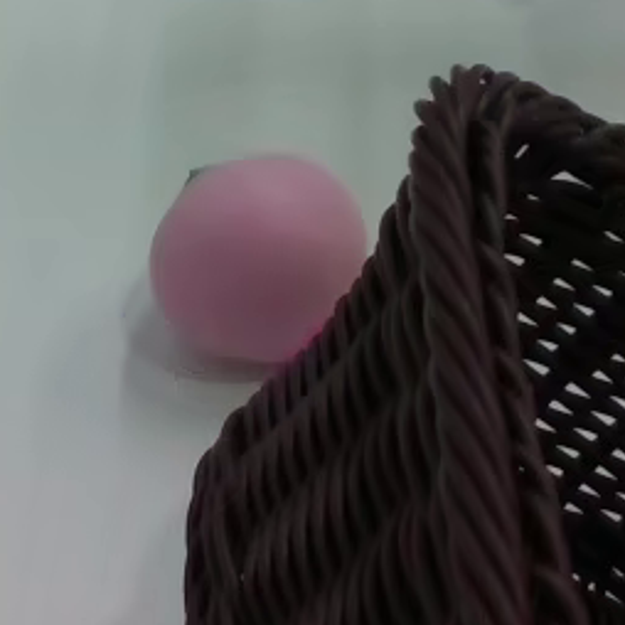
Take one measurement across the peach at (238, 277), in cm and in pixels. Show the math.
Physical size ≈ 6.6 cm
Edges: (192, 345), (316, 165)
Size in pixels = √((316 − 192)² + (345 − 165)²) = 219 px
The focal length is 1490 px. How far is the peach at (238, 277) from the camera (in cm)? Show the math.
Distance = focal length × physical size / size in pixels = 1490 × 6.6 / 219 = 44.9 cm
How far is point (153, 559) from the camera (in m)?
0.410
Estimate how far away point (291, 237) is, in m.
0.427
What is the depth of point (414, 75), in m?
0.553
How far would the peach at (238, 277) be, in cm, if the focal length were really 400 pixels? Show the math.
Distance = focal length × physical size / size in pixels = 400 × 6.6 / 219 = 12.1 cm
